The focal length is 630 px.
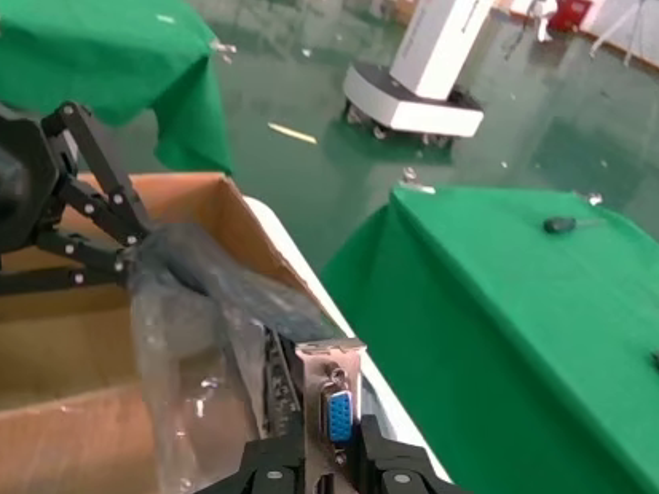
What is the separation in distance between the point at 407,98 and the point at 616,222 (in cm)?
180.9

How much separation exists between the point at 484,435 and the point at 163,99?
3.390 ft

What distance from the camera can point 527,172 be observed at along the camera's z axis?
354.8 cm

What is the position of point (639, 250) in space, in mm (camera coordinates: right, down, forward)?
(615, 6, 1273)

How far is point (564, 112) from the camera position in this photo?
4.830 m

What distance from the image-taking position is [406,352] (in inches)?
42.47

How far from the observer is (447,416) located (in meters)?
0.998

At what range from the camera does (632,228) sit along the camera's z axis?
4.456 ft

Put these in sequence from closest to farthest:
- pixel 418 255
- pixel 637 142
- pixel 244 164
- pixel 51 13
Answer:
pixel 418 255, pixel 51 13, pixel 244 164, pixel 637 142

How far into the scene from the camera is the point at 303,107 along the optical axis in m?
3.244

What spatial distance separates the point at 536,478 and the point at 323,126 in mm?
2474

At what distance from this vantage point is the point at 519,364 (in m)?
0.888

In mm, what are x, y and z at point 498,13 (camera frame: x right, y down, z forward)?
(1806, -2502, 6598)

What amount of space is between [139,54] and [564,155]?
332.3cm

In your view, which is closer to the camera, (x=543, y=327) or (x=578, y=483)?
(x=578, y=483)

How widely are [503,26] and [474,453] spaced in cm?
642.5

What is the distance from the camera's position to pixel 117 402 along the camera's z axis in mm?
366

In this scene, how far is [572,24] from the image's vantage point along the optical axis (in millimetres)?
7238

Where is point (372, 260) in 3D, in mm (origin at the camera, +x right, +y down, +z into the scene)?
(77, 23, 1156)

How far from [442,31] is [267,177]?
1147 millimetres

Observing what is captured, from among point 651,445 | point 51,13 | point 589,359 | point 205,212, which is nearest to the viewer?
point 205,212

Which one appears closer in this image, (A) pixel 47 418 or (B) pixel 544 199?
(A) pixel 47 418

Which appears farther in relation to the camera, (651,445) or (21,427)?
(651,445)
